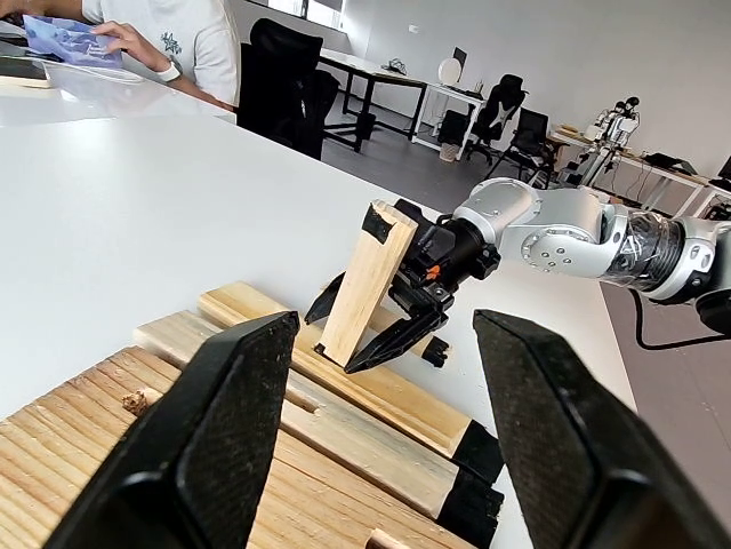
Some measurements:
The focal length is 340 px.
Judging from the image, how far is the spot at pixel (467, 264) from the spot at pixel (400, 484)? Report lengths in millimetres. 159
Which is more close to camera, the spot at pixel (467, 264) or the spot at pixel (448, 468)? spot at pixel (448, 468)
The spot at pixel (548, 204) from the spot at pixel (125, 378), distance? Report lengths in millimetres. 313
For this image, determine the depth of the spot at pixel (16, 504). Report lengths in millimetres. 129
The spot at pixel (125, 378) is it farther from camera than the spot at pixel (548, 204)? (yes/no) No.
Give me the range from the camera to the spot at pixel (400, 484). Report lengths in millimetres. 185
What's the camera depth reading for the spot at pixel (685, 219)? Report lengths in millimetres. 273
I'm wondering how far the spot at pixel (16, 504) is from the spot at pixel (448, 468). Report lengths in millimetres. 196
